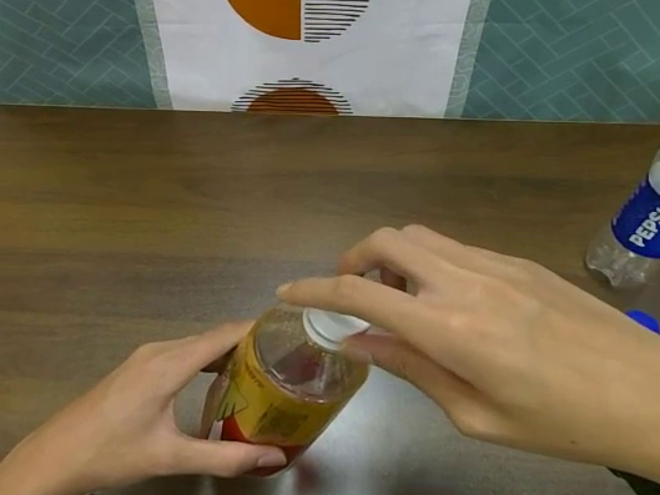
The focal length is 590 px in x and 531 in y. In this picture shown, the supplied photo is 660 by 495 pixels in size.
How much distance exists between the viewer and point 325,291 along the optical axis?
25.0 centimetres

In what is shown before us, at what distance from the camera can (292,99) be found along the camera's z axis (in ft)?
2.253

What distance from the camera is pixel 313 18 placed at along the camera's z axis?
1.944ft

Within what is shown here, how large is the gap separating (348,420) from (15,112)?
560 mm

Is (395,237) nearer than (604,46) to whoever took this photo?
Yes

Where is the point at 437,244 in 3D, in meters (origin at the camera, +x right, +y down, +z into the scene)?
(0.046, -0.002, 0.262)

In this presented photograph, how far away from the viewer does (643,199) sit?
480mm

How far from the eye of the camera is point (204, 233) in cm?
60.3

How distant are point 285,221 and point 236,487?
271mm

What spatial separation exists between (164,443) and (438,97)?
51.0cm

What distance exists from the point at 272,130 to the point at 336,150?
8.5 centimetres

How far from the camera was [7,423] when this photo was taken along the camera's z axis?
488mm

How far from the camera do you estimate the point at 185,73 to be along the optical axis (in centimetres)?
65.6

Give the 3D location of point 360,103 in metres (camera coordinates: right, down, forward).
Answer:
(0.037, -0.190, 0.690)

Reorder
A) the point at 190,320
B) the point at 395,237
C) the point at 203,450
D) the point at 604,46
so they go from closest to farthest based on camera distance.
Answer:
1. the point at 395,237
2. the point at 203,450
3. the point at 190,320
4. the point at 604,46

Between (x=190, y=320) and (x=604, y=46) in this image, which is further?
(x=604, y=46)

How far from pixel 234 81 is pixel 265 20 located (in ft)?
0.319

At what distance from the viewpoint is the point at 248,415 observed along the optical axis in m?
0.332

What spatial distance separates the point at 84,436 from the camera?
32.1 cm

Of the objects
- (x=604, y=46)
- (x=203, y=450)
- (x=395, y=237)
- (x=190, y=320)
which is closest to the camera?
(x=395, y=237)

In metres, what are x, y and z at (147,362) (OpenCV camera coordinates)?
(-0.102, 0.071, 0.337)

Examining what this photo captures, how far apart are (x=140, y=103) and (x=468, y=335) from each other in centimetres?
59.4

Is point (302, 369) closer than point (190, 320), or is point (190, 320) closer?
point (302, 369)
